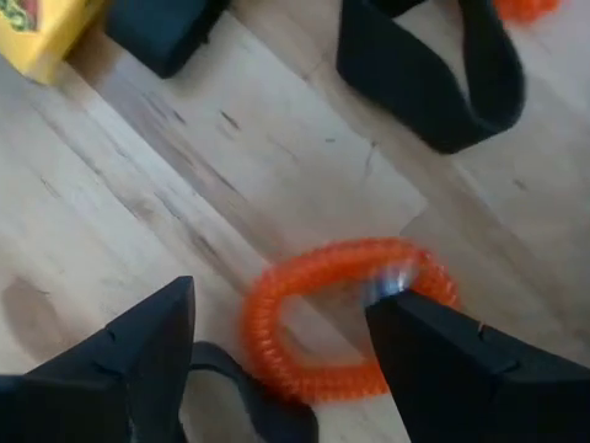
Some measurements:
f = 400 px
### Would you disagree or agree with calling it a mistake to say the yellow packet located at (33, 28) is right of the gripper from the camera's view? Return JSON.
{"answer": "agree"}

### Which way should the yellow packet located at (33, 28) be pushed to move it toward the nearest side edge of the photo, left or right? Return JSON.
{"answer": "left"}

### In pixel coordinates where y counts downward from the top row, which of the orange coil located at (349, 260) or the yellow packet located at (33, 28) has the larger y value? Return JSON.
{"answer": "the orange coil"}

